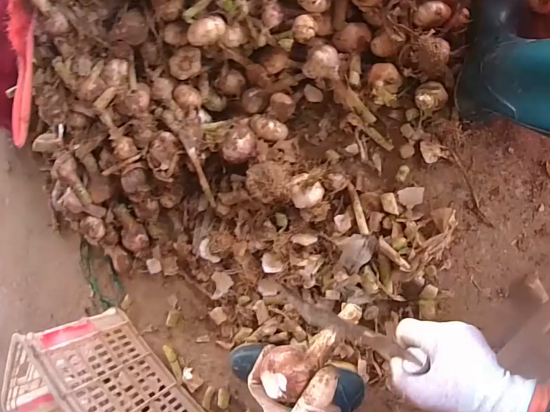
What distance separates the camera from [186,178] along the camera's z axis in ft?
2.217

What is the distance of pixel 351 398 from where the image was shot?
0.522 m

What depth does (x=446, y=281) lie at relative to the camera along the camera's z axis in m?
0.535

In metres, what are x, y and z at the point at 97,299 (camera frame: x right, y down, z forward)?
(-0.463, 0.225, 0.878)

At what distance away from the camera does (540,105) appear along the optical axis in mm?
338

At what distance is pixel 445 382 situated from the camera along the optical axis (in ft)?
0.879

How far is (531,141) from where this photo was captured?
0.480 meters

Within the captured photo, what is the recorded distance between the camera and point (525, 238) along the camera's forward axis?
1.605ft

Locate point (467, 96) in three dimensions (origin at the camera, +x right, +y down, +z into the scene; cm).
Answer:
(25.8, -15.5, 46.7)

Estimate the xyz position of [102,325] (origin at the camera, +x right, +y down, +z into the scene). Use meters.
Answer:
(-0.401, 0.254, 0.765)

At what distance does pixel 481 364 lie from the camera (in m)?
0.272

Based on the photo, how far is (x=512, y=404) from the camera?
0.796ft
